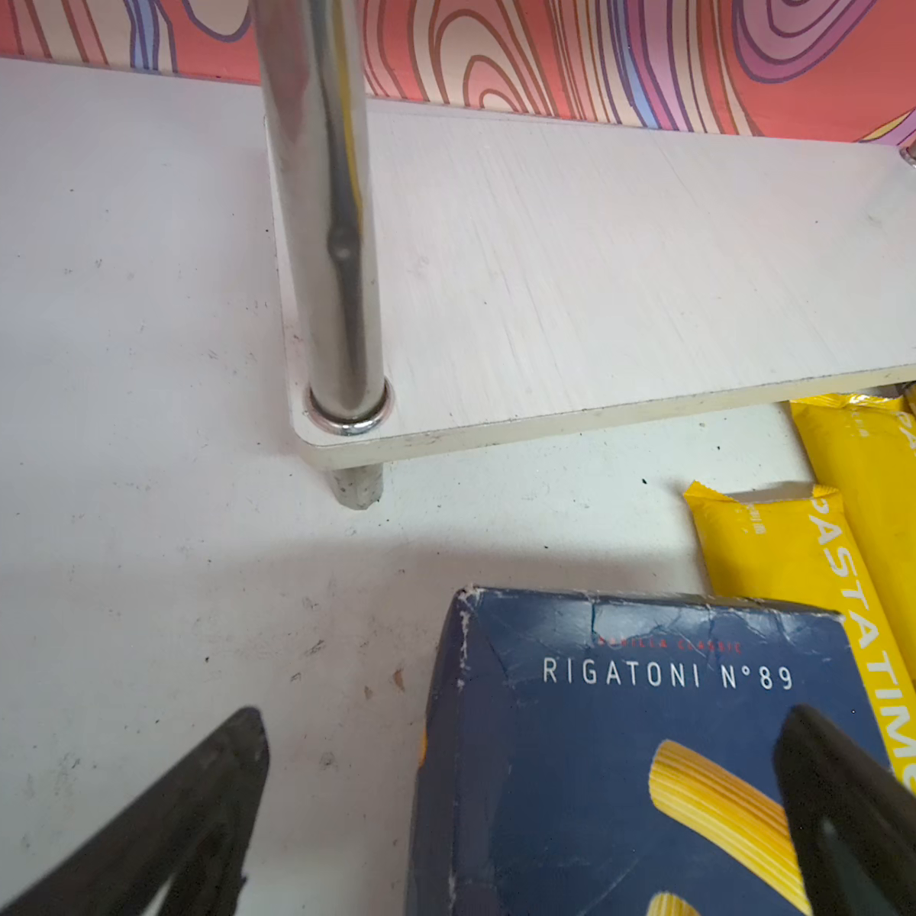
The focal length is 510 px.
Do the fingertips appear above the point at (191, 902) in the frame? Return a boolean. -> true
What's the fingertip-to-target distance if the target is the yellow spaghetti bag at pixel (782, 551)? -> 194 mm
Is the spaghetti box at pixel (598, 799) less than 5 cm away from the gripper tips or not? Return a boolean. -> false
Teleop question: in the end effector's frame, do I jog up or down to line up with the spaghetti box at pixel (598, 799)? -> down
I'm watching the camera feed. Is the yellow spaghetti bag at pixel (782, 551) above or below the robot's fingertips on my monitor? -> above
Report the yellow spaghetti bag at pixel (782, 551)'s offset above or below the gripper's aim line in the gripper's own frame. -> 62 mm down
